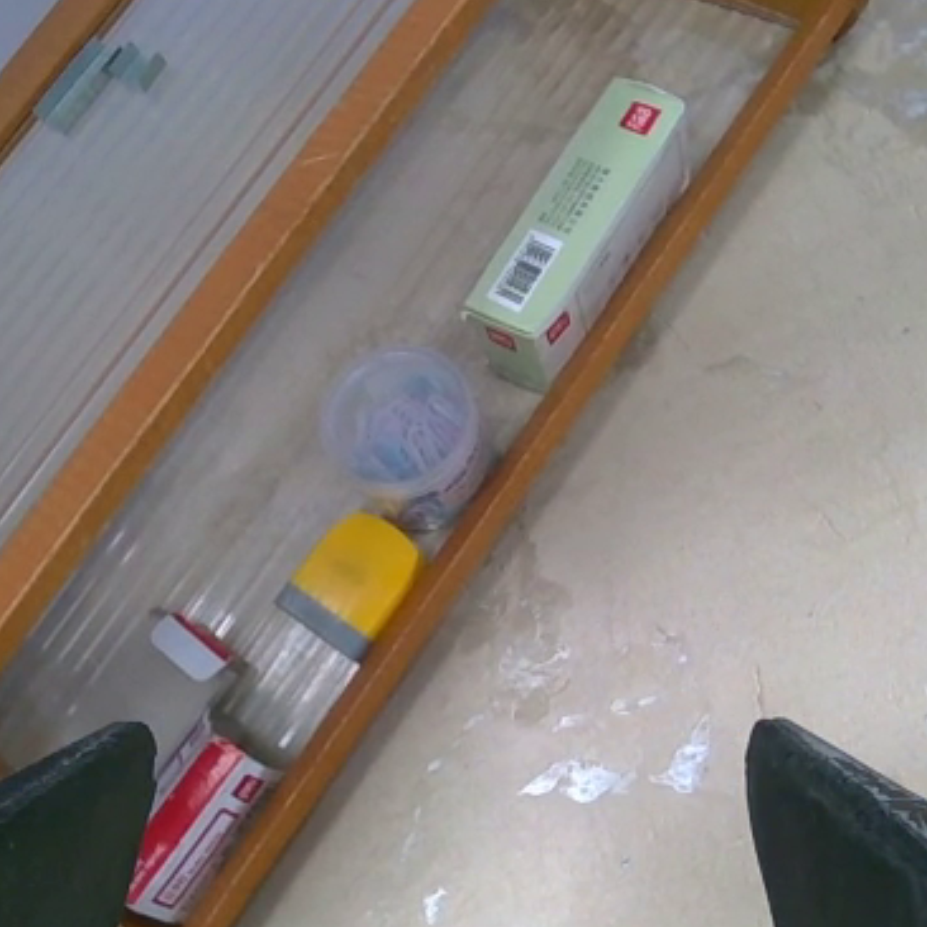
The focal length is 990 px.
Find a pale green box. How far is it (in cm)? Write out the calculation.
Location: (543, 292)
Edge pixels: (492, 365), (673, 96)
Size in pixels = sqrt((673 - 492)^2 + (365 - 96)^2) = 324 px
Real size: about 12.4 cm
Distance from the camera = focal length * real size / size in pixels = 990 * 12.4 / 324 = 37.9 cm
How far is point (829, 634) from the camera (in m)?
0.361
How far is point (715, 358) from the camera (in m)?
0.406
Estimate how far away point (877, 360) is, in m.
0.388
